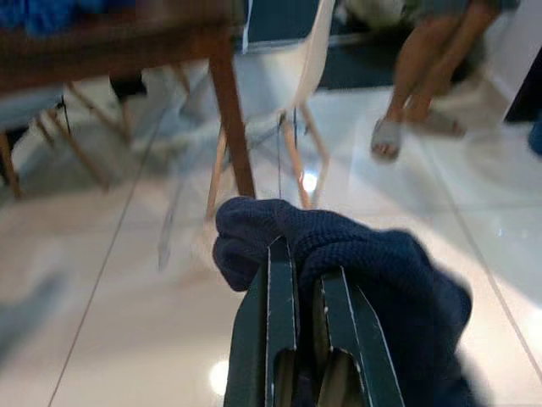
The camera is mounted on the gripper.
Find the distance between the dark navy knitted garment at (356, 255) and the camera. Measure in cm.
I'd estimate 8.3 centimeters.
Which is nearer to us in this shot, point (112, 240) or point (367, 327)?
That would be point (367, 327).
What depth does the camera see point (350, 311) at (cm)?
7.1 centimeters or so.
How far is the dark navy knitted garment at (356, 255) from point (437, 345) (cm)?
Looks like 3.8 centimeters.
